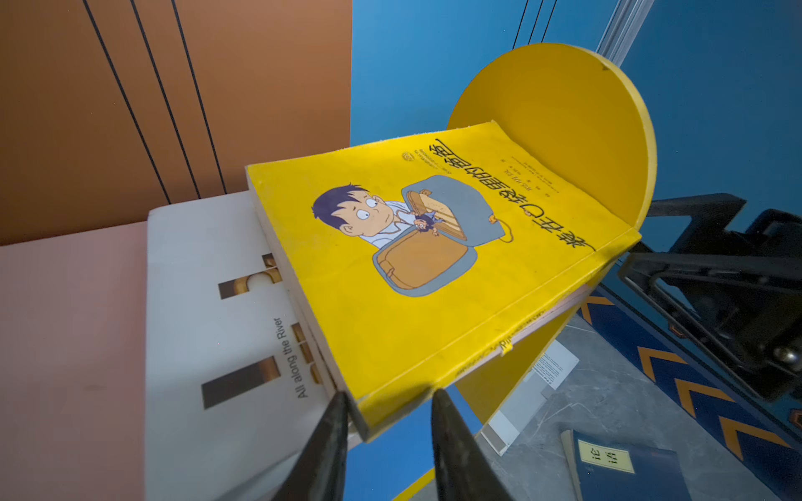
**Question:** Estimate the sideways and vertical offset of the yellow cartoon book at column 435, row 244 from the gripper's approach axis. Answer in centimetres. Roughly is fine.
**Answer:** Right: 2 centimetres / up: 2 centimetres

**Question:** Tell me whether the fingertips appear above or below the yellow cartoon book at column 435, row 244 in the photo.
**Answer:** Below

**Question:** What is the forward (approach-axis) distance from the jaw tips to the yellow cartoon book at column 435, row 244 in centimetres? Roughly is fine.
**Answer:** 7 centimetres

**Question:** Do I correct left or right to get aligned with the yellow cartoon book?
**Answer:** Right

